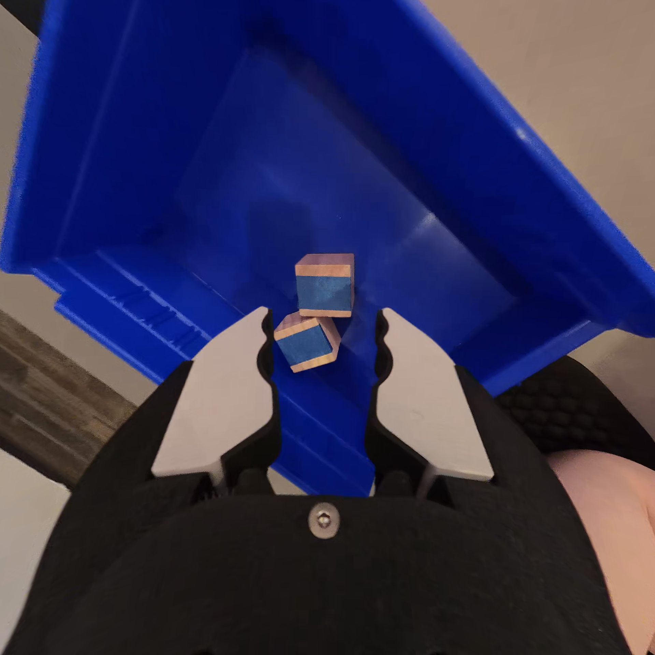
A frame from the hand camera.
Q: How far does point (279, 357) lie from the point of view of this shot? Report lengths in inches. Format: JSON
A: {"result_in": 10.0}
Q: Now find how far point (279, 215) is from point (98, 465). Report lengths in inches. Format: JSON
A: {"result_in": 7.8}
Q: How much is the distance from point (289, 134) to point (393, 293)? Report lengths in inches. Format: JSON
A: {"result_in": 5.5}
